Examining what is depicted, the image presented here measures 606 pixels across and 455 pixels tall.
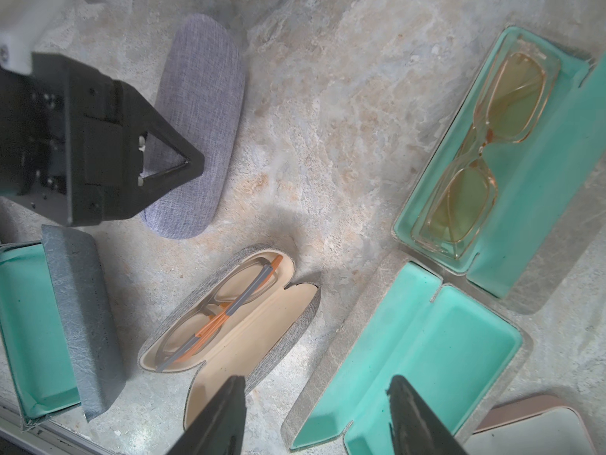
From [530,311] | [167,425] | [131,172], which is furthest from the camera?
[167,425]

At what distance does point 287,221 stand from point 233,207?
2.26 inches

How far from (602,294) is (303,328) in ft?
0.745

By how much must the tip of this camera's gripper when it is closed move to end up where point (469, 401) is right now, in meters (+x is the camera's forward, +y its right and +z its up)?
(0.061, 0.101, -0.050)

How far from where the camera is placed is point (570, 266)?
11.7cm

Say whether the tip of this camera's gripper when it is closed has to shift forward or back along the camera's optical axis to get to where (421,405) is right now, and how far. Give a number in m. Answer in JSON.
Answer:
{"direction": "back", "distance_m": 0.021}

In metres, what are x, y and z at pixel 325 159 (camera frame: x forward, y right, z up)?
(0.232, 0.021, 0.056)

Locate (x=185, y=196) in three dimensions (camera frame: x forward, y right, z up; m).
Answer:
(0.222, -0.099, 0.024)

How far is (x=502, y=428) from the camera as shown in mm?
194

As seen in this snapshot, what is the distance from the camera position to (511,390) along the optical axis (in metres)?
0.194

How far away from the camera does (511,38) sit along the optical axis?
174 mm

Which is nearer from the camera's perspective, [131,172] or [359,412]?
[131,172]

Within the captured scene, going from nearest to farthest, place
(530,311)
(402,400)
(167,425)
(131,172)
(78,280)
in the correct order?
(402,400) < (530,311) < (131,172) < (78,280) < (167,425)

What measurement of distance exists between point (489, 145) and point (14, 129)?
0.268m

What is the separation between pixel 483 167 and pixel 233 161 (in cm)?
21.3

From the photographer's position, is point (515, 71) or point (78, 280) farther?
point (78, 280)

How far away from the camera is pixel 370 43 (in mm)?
220

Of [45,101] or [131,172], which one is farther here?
[131,172]

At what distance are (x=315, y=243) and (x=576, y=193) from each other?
17.2 cm

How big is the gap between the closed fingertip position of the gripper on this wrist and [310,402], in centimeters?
10.7

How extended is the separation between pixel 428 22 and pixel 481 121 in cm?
9.4

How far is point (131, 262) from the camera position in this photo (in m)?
0.291

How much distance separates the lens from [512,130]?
6.80 inches

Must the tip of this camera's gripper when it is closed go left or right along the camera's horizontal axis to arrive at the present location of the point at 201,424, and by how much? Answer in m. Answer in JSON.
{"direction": "left", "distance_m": 0.033}

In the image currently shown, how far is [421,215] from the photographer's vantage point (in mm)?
193

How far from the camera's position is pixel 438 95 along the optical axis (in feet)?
0.677

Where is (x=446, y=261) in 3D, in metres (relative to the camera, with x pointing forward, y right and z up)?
(0.192, 0.112, -0.025)
